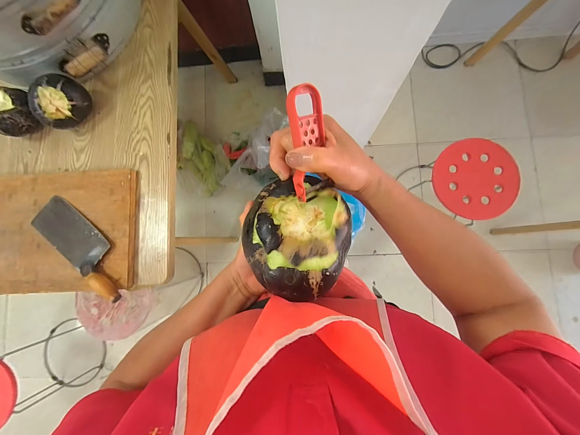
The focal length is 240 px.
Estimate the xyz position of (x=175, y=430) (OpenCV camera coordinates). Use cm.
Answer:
(-7.8, 14.6, 16.7)

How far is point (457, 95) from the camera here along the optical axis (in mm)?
1310

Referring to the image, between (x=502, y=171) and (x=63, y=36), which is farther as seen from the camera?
(x=502, y=171)

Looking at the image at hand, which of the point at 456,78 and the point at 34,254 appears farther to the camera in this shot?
the point at 456,78

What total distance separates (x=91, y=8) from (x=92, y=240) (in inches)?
23.14

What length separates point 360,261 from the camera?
1299 mm

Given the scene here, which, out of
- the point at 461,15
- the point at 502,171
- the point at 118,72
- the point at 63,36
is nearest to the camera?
the point at 63,36

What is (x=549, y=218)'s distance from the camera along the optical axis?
4.121 ft

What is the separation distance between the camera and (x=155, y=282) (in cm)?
64.4

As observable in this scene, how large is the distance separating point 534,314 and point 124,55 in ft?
3.499

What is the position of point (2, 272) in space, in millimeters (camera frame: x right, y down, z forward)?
(-753, 145, 639)

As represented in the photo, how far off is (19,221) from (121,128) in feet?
1.172

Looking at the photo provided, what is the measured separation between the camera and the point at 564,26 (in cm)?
132.6

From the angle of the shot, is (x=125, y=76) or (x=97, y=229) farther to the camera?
(x=125, y=76)

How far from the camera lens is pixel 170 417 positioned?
0.176 metres

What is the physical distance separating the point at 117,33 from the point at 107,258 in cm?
64.5

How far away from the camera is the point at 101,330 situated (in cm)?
92.0

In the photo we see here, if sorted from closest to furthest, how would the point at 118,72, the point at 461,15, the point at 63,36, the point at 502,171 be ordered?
the point at 63,36, the point at 118,72, the point at 502,171, the point at 461,15

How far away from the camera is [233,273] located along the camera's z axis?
13.07 inches

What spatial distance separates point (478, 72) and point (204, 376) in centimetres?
179.2

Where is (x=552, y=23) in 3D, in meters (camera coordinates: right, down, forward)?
(1.445, -1.068, 1.344)

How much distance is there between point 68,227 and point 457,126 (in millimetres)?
1687

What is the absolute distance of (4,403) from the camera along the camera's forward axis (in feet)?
3.093
